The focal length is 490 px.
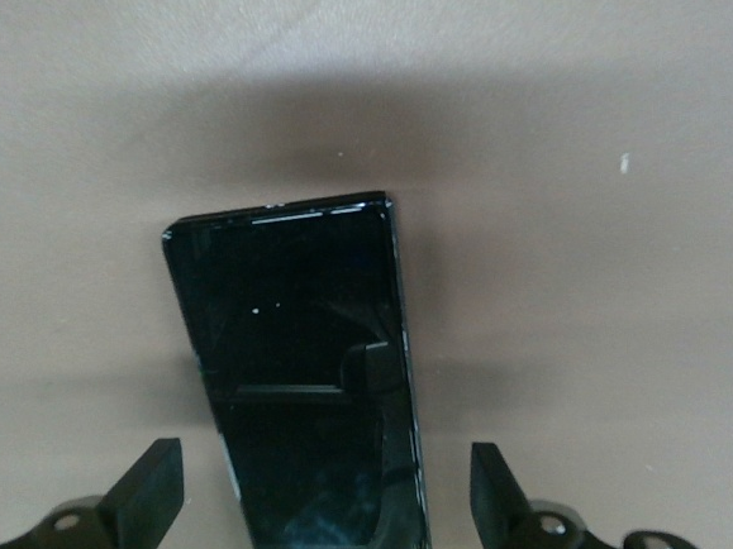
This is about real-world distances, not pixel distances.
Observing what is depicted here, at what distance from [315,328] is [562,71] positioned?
10.5 cm

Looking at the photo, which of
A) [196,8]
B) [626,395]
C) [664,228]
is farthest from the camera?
[626,395]

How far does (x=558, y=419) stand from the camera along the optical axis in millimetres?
183

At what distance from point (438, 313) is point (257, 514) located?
106mm

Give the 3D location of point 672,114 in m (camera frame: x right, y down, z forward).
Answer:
(0.089, -0.047, 0.142)

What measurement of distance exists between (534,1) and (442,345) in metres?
0.108

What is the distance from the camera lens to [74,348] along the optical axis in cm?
17.2

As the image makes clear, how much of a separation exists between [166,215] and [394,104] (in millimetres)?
78

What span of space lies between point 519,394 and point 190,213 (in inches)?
5.13

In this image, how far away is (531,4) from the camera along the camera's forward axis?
0.429ft

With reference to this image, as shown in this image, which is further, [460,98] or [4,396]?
[4,396]

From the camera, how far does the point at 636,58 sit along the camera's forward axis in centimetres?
13.6

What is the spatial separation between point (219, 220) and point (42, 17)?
0.071 m

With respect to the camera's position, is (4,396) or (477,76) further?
(4,396)

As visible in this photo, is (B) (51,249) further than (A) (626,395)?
No

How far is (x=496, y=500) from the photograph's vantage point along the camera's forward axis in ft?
0.387

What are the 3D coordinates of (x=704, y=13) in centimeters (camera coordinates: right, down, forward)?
(9.1, -7.1, 13.2)

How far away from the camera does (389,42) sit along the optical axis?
13.4cm

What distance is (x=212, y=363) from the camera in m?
0.163

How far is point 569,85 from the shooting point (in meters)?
0.139

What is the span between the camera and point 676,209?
5.99 inches

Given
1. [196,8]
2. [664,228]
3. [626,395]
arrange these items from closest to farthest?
[196,8] → [664,228] → [626,395]

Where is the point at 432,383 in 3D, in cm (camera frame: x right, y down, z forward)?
(2.4, 4.0, 17.8)
